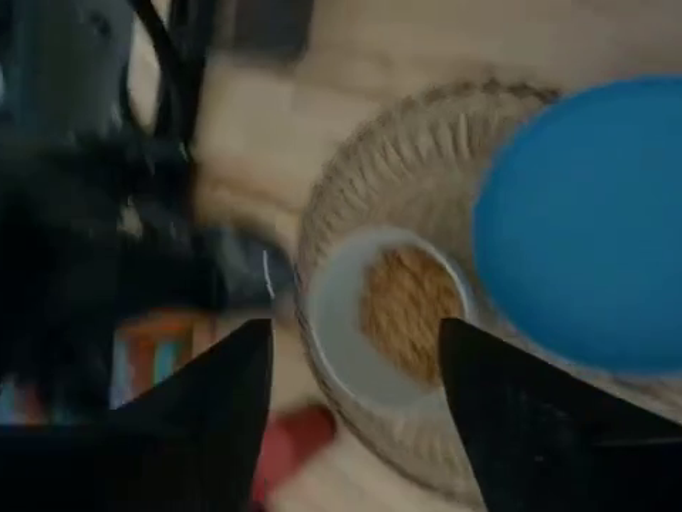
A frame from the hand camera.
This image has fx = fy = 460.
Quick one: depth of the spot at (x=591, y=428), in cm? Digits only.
6.0
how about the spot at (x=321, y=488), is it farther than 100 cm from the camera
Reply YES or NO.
NO
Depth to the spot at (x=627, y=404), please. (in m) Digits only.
0.067
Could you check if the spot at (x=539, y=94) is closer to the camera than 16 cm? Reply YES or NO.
NO
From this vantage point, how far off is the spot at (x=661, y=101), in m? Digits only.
0.309
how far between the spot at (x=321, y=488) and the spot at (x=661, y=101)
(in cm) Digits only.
49.6
